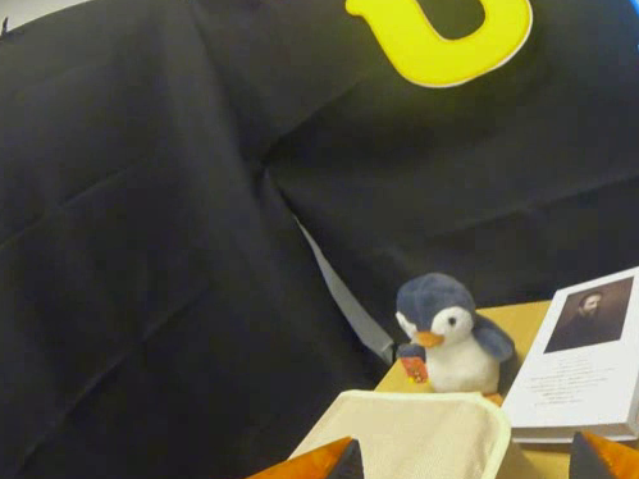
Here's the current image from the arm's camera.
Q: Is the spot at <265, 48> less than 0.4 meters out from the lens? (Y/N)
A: N
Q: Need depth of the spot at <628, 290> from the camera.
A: 0.362 meters
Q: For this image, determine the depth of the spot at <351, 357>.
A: 1.158 meters
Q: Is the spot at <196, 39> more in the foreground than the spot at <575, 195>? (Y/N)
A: N
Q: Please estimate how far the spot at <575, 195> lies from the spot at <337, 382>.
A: 0.864 meters
